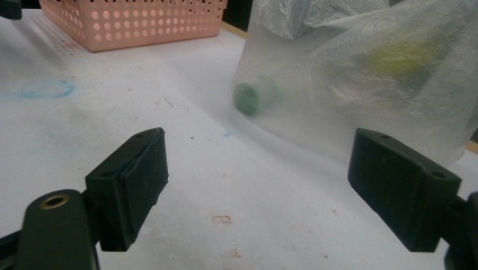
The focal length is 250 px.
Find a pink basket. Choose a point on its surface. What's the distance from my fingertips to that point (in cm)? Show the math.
Where the fingertips would meet: pixel (258, 149), depth ≈ 11.2 cm
Pink basket: pixel (109, 25), depth ≈ 35.4 cm
Forward = object depth − fingertip depth = 35.4 − 11.2 = 24.2 cm
Right of the fingertips ≈ -19.6 cm
Down from the fingertips ≈ -16.6 cm
Total distance = √(forward² + right² + down²) = √(24.2² + (-19.6)² + (-16.6)²) = 35.3 cm
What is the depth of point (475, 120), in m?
0.216
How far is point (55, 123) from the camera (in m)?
0.234
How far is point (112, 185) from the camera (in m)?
0.064
